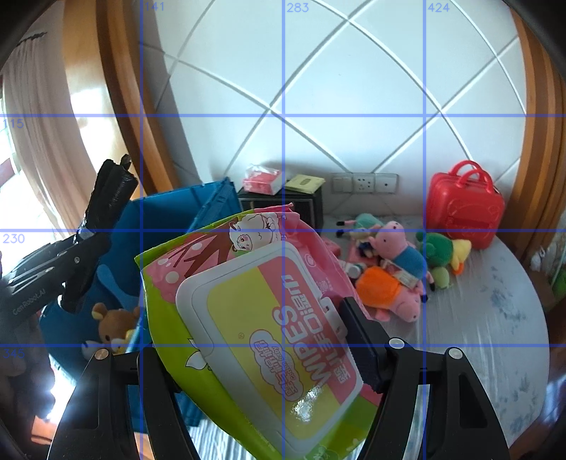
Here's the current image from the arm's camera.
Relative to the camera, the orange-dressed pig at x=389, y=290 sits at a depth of 18.0 inches.
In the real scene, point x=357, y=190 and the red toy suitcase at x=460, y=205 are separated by 14.7 inches, point to point.
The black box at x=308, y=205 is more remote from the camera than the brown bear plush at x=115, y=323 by 11.8 inches.
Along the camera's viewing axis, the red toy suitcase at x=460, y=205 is 18.8 inches out.
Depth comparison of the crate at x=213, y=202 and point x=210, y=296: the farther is the crate at x=213, y=202.
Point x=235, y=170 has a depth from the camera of 31.2 inches.
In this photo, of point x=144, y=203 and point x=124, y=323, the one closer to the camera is point x=124, y=323.
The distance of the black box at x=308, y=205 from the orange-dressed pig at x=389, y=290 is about 13.2 inches.
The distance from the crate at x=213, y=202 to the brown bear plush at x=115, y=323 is 13.6 inches.
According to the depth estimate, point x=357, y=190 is 29.1 inches from the camera.
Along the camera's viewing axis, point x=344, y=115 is 22.8 inches out.
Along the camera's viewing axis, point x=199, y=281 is 3.2 inches out.
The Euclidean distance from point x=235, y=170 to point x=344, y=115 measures 17.5 inches.
